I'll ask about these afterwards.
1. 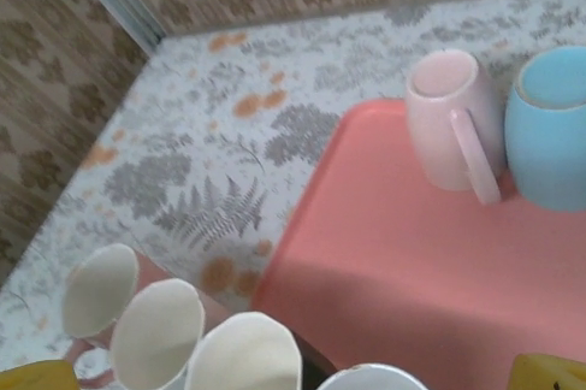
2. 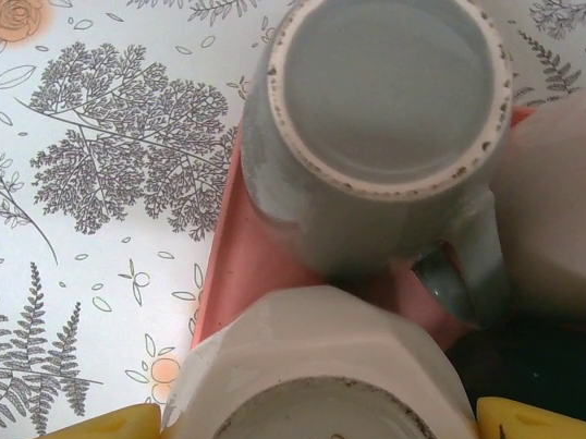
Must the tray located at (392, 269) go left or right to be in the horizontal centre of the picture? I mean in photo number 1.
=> left
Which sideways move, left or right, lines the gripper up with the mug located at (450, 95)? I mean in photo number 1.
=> right
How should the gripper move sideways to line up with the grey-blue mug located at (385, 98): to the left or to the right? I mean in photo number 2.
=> right
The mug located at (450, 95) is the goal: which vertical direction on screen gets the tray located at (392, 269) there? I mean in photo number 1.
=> up
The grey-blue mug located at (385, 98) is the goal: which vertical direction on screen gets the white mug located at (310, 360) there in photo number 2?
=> up
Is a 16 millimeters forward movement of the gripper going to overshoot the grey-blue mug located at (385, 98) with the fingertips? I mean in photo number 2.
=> no
